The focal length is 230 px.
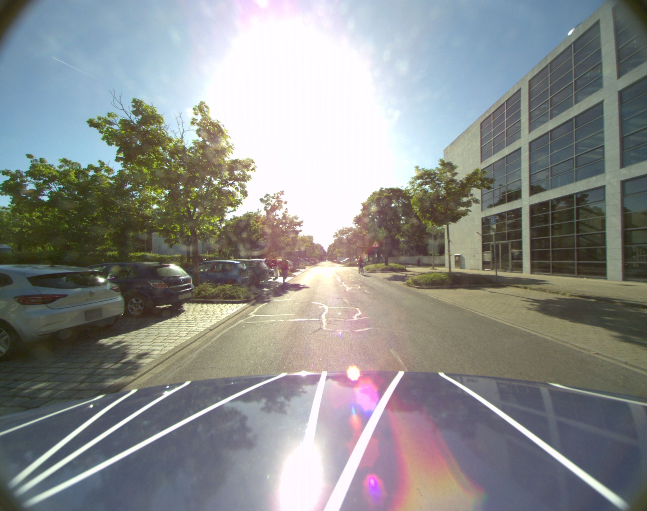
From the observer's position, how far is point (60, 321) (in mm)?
3732

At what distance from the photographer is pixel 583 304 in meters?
7.64

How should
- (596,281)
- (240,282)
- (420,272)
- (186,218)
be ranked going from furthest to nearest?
(420,272) → (596,281) → (240,282) → (186,218)

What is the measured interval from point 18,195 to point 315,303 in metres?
16.4

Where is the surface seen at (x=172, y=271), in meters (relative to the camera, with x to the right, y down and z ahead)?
(-4.65, 0.41, 6.95)

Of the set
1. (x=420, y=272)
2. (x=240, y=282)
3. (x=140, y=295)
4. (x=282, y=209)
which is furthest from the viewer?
(x=420, y=272)

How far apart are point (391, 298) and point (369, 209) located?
18.0m

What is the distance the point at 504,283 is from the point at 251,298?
44.3 feet

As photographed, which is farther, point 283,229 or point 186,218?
point 283,229

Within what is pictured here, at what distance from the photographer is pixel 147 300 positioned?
590 cm

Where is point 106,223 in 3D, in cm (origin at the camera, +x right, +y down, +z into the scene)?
(-1354, -211, 1412)

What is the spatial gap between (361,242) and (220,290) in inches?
1517

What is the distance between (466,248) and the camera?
24.9 m

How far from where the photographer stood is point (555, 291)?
9666 millimetres

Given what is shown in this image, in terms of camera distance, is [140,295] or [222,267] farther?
[222,267]

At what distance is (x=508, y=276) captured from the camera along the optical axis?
1668cm

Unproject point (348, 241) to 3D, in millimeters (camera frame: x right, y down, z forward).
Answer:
(5019, -3587, 49079)

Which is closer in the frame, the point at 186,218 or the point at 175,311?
the point at 175,311

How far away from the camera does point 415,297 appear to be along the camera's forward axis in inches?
391

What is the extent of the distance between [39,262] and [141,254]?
72.2 ft

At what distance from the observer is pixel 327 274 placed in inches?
891

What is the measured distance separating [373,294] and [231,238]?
973 inches

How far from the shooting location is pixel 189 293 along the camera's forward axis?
22.8 ft
